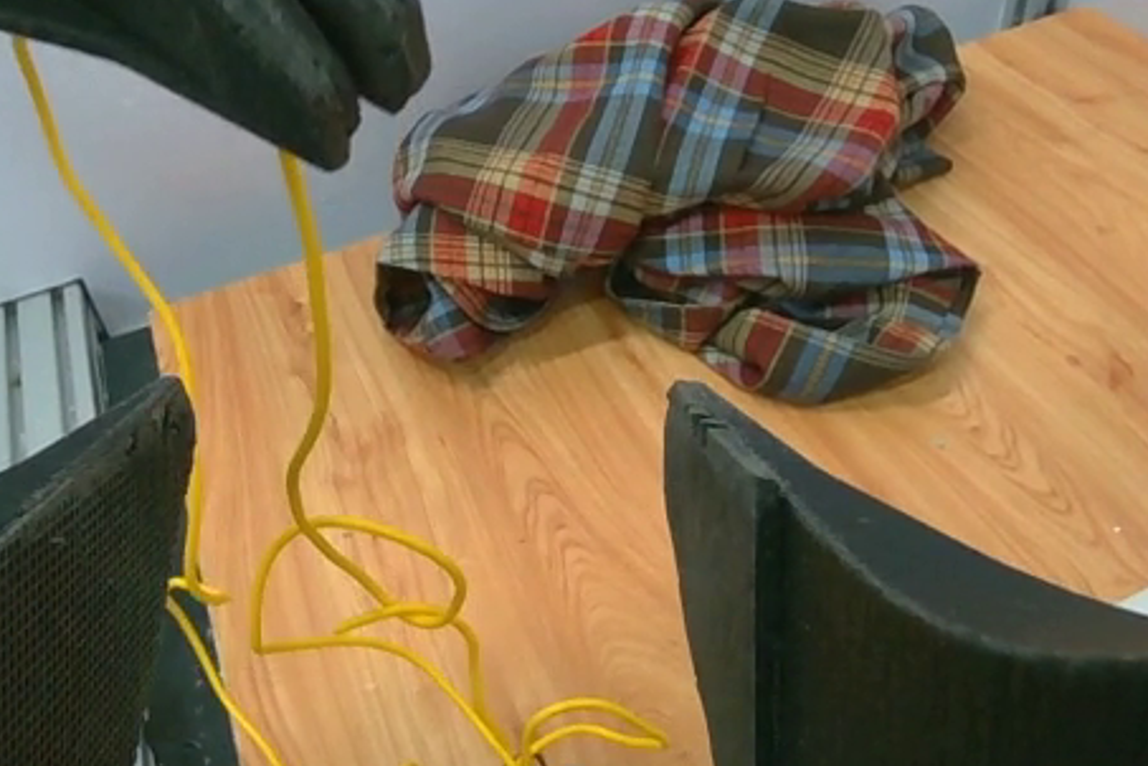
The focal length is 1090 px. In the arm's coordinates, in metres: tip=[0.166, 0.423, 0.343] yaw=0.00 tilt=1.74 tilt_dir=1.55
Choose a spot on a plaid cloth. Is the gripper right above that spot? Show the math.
Plaid cloth: pixel (688, 155)
Where the gripper would land: below the picture
Error right in the picture ≈ 0.094 m
Error up in the picture ≈ 0.364 m
Picture right, in the arm's axes = (cos(yaw), sin(yaw)) = (cos(0.00), sin(0.00)) = (1.000, 0.000)
Picture up, in the arm's axes = (-sin(yaw), cos(yaw)) = (0.000, 1.000)
Move = error right * picture right + error up * picture up = 0.094 * (1.000, 0.000) + 0.364 * (0.000, 1.000) = (0.094, 0.364) m
New position = tip + move = (0.166, 0.423) + (0.094, 0.364) = (0.260, 0.787) m
Distance to move = sqrt(0.094^2 + 0.364^2) = 0.376 m
Lined up (within 0.02 m)? 0.376 >= 0.02, so no
